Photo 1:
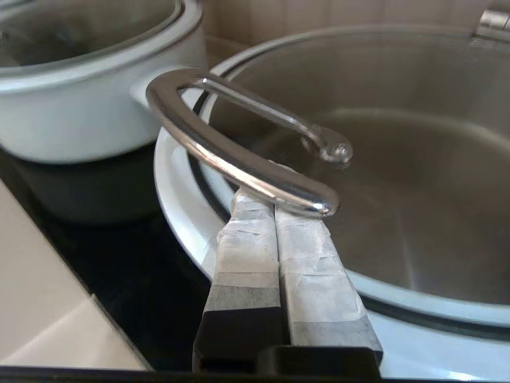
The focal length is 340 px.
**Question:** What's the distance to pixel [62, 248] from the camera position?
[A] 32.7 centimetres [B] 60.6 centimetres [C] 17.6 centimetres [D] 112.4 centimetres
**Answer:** [A] 32.7 centimetres

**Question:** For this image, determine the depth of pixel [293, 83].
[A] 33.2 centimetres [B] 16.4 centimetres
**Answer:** [A] 33.2 centimetres

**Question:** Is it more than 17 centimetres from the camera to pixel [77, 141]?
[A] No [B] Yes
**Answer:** [B] Yes

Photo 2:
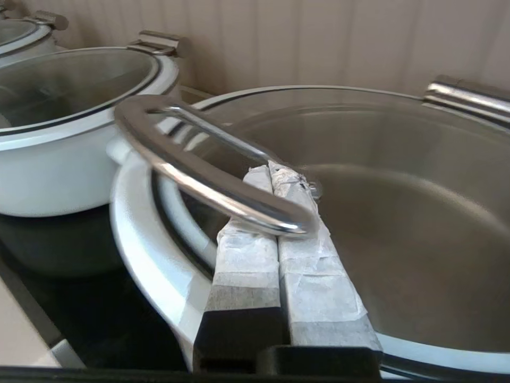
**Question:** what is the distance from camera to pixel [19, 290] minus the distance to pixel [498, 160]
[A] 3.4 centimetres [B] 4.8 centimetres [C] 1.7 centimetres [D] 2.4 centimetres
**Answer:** [B] 4.8 centimetres

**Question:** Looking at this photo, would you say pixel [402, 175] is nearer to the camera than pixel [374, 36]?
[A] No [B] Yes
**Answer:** [B] Yes

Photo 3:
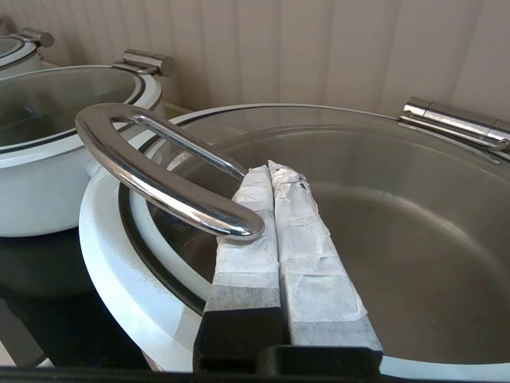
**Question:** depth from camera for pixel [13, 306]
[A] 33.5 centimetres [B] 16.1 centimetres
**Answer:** [A] 33.5 centimetres

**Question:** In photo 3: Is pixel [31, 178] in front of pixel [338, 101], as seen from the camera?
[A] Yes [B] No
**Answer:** [A] Yes

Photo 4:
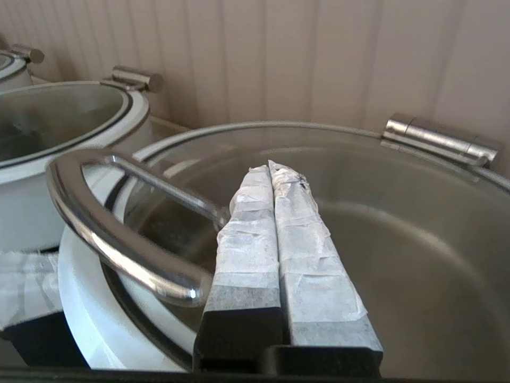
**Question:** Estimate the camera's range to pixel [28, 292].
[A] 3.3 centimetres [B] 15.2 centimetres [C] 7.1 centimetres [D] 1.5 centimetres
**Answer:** [B] 15.2 centimetres

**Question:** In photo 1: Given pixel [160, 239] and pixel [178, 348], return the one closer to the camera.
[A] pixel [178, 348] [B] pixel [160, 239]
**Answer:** [A] pixel [178, 348]

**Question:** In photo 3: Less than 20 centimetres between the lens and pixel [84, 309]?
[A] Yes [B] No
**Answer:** [B] No

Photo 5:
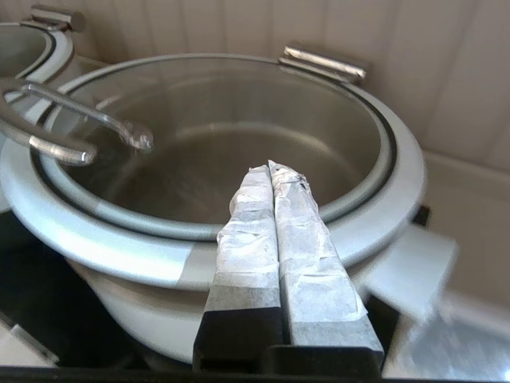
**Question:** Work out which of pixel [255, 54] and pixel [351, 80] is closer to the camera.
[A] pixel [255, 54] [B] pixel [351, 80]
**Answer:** [B] pixel [351, 80]

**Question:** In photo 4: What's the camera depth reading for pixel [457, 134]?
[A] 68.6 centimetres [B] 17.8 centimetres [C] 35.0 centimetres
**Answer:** [C] 35.0 centimetres

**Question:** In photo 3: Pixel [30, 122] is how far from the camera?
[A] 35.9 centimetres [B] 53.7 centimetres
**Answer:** [B] 53.7 centimetres

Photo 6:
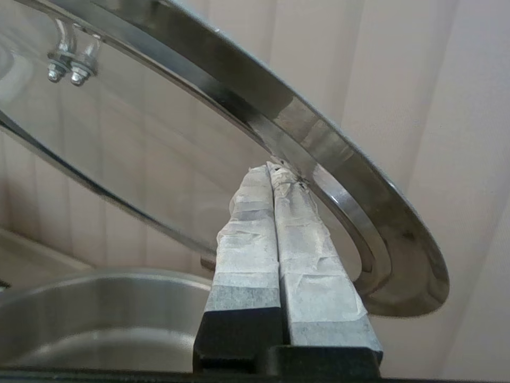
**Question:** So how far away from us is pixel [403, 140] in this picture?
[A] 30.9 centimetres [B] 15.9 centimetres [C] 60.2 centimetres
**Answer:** [A] 30.9 centimetres

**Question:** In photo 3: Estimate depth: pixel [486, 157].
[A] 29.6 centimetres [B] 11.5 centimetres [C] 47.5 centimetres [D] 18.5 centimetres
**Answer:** [A] 29.6 centimetres

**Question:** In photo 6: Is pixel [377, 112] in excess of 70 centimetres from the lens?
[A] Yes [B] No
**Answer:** [B] No

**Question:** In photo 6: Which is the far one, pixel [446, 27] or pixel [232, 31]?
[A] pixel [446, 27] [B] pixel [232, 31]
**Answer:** [B] pixel [232, 31]

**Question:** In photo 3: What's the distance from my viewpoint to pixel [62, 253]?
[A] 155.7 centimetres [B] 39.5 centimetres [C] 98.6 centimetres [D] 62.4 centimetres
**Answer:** [B] 39.5 centimetres

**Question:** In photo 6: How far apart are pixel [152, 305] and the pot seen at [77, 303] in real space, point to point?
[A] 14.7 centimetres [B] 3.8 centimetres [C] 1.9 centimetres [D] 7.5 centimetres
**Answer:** [D] 7.5 centimetres

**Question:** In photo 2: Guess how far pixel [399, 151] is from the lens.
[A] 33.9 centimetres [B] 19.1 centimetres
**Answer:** [A] 33.9 centimetres

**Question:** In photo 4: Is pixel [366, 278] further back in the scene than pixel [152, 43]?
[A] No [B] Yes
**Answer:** [A] No

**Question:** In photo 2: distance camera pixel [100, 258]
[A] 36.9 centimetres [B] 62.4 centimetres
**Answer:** [A] 36.9 centimetres

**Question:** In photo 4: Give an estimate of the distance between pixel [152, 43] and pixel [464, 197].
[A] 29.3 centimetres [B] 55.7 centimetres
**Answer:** [B] 55.7 centimetres

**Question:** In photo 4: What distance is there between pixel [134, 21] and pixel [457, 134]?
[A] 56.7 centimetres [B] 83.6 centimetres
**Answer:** [A] 56.7 centimetres

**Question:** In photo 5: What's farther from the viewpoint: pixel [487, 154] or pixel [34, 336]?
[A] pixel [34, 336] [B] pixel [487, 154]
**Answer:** [B] pixel [487, 154]

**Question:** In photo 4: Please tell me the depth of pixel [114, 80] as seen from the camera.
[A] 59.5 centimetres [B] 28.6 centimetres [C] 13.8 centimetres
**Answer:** [A] 59.5 centimetres

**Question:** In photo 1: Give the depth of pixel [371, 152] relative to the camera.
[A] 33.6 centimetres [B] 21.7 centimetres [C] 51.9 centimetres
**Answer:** [A] 33.6 centimetres

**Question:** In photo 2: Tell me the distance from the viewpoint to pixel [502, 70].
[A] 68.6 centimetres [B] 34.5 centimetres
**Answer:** [B] 34.5 centimetres

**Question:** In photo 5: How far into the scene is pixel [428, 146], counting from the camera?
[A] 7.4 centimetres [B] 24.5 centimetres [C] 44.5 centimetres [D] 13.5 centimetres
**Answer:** [C] 44.5 centimetres

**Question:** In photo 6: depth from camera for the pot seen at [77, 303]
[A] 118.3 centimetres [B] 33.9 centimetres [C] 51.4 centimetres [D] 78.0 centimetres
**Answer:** [B] 33.9 centimetres

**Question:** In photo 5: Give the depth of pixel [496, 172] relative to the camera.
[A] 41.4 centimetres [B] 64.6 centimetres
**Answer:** [A] 41.4 centimetres

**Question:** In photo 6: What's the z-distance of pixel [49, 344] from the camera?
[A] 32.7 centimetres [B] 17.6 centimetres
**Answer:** [A] 32.7 centimetres

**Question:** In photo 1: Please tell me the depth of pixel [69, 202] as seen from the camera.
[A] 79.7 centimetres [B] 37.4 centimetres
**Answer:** [B] 37.4 centimetres

